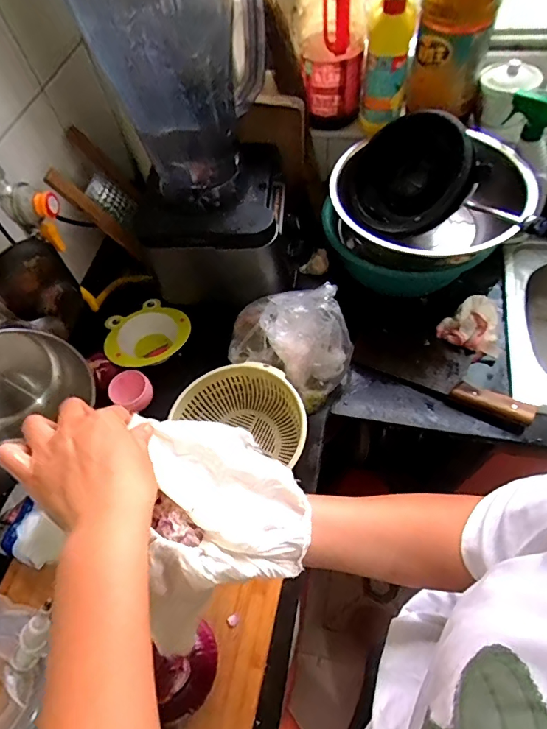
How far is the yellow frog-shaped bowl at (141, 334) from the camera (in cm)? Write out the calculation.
Endpoints: (104, 326), (191, 326)
Physical span ~ 15.8 cm
Span in pixels = 191 - 104 = 87 px
Focal length ~ 440 px
Depth = focal length * physical span / span in pixels = 440 * 15.8 / 87 = 79.9 cm
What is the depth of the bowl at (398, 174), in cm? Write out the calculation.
Endpoints: (338, 181), (474, 182)
Physical span ~ 21.3 cm
Span in pixels = sqrt((474 - 338)**2 + (182 - 181)**2) = 136 px
Depth = focal length * physical span / span in pixels = 440 * 21.3 / 136 = 68.9 cm
